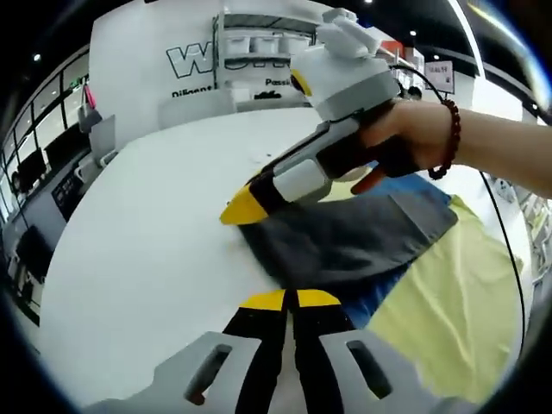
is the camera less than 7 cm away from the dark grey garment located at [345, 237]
no

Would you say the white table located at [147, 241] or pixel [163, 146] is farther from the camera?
pixel [163, 146]

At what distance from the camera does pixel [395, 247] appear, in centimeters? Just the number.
15.4

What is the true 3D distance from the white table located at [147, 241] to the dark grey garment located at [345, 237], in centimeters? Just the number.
22.0

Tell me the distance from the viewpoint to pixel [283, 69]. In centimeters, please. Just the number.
214.8

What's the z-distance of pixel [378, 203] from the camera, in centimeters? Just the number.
21.5

